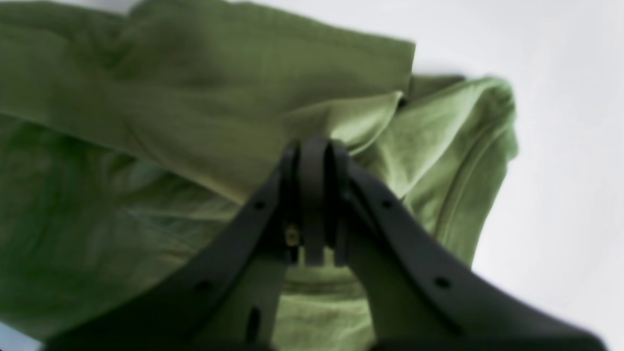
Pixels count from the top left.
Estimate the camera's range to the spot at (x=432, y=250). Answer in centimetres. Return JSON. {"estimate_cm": 6.6}
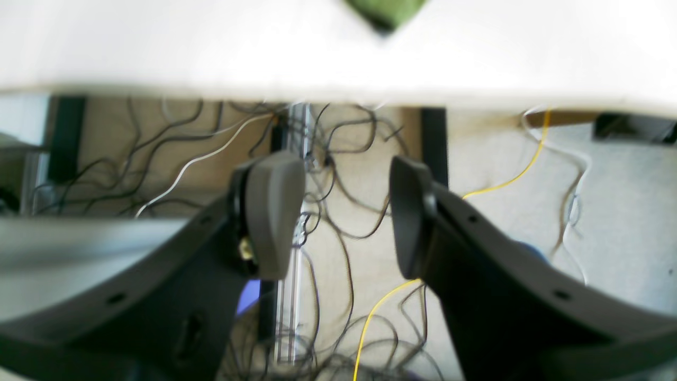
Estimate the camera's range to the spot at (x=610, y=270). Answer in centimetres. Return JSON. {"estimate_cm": 93.5}
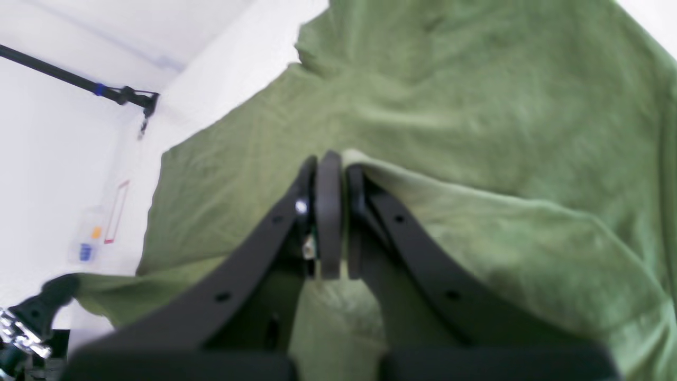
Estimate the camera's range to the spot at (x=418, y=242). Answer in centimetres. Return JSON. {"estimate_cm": 7.3}
